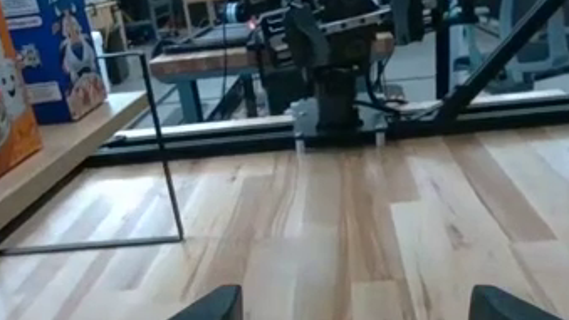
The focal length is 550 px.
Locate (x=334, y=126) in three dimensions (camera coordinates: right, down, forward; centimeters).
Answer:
(6.9, -4.4, 74.3)

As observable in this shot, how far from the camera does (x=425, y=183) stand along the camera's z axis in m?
0.588

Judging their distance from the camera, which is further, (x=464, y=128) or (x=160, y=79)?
(x=160, y=79)

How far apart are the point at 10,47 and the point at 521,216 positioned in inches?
16.68

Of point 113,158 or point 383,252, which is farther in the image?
point 113,158

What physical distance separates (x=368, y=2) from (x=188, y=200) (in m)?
0.290

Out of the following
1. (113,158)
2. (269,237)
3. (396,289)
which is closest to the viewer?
(396,289)

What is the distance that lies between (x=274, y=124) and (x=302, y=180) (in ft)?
0.643

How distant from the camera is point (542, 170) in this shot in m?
0.582

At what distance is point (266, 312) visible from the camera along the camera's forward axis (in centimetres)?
39.9

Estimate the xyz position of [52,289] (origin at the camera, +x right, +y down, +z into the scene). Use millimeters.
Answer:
(-201, 113, 474)

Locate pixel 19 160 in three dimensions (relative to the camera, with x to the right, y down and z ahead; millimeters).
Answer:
(-150, 1, 317)

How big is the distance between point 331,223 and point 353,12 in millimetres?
216

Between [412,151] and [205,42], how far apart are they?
141.9 centimetres

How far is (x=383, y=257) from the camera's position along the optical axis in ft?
1.482

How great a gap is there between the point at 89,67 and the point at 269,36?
205 mm

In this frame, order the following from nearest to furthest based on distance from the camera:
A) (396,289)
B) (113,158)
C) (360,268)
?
(396,289)
(360,268)
(113,158)

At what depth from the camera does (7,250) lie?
1.845ft

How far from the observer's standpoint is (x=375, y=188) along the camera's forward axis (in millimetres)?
592

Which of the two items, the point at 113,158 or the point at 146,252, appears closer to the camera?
the point at 146,252

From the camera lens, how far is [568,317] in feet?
1.131

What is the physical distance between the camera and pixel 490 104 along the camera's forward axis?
30.08 inches

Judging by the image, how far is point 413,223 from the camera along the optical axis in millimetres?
501
